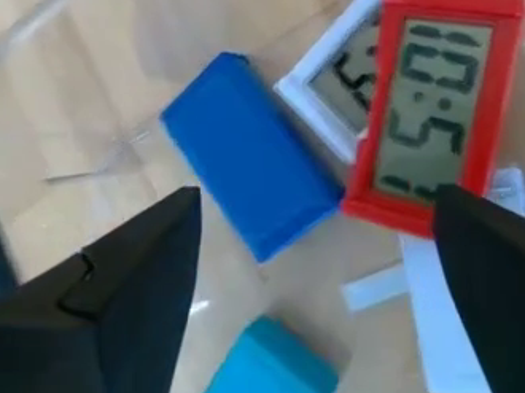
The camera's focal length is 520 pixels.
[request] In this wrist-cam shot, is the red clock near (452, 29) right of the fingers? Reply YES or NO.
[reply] YES.
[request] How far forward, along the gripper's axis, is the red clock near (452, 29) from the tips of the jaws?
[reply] 3.1 cm.
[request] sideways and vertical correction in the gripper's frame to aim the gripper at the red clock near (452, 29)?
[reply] Right by 3.3 cm, up by 3.2 cm.
